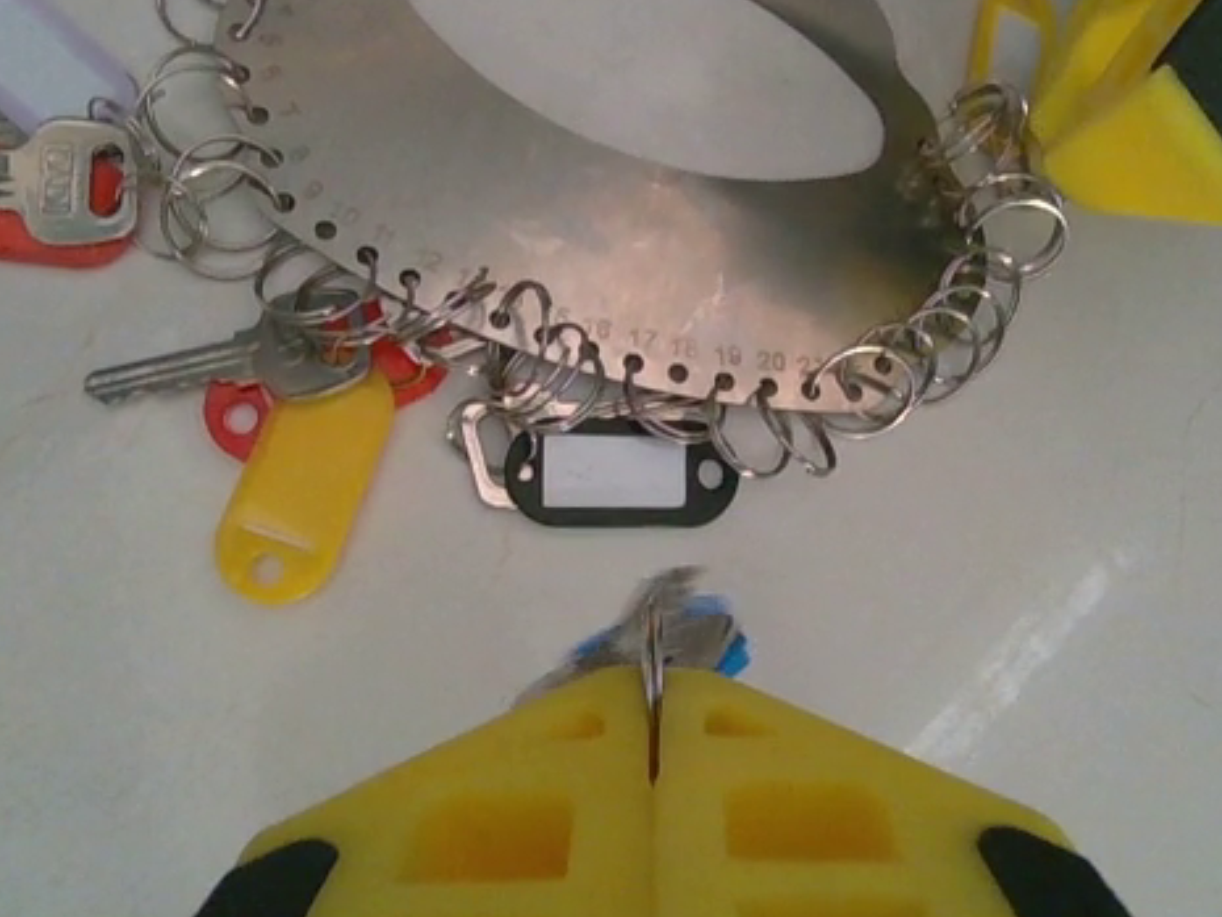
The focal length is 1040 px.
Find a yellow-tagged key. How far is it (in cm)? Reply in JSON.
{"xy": [282, 537], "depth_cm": 18.7}
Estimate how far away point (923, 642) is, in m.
0.216
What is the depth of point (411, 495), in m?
0.200
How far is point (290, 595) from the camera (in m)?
0.186
